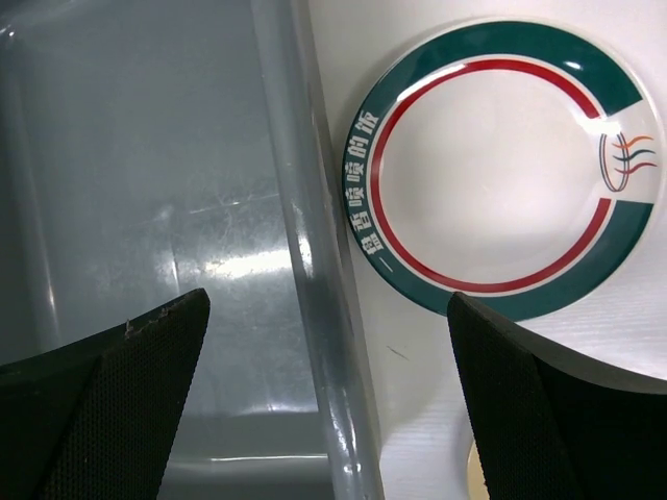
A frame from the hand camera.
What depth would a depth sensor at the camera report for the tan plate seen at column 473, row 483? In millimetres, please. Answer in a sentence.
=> The camera sees the tan plate at a depth of 288mm.
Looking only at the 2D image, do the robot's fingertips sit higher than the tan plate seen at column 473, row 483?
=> Yes.
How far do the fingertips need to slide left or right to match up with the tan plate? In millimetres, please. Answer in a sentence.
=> The left/right gap between the gripper fingers and the tan plate measures 99mm to the right.
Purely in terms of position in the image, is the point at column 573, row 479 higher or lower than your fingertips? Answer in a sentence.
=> In the image, the point at column 573, row 479 appears lower than the fingertips.
